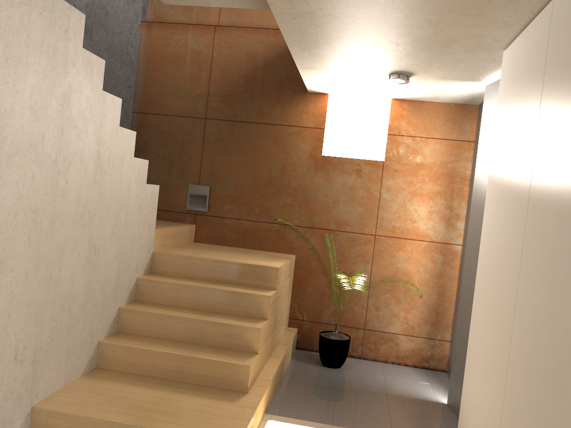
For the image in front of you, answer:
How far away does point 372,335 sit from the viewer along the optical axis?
4.77 metres

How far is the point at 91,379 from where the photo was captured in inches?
122

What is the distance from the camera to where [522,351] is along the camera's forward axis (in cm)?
213

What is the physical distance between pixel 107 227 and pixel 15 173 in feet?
3.16

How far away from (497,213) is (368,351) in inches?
96.2

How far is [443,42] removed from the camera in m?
3.02

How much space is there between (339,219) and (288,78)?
1.47 metres

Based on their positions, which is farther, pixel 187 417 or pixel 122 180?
pixel 122 180

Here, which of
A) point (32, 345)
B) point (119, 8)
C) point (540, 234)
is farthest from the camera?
point (119, 8)

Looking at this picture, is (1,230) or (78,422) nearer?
(1,230)

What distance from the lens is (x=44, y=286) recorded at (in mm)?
2657

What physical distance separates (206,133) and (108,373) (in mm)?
2575

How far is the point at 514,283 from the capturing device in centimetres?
234

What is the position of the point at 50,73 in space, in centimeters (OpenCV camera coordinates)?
(-119, -71, 251)

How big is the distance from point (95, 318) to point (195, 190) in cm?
201

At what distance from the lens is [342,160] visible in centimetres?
479

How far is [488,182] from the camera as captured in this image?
3.04 metres

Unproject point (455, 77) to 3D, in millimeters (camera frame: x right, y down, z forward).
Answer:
(1299, -1039, 3770)

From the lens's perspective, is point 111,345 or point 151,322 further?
point 151,322

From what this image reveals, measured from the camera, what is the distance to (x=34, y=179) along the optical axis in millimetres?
2483

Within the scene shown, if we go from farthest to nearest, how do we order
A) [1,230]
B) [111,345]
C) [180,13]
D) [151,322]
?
[180,13] → [151,322] → [111,345] → [1,230]

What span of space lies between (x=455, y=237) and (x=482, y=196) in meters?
1.07

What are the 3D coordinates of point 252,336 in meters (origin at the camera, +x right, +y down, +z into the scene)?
(-0.23, 0.84, 3.41)
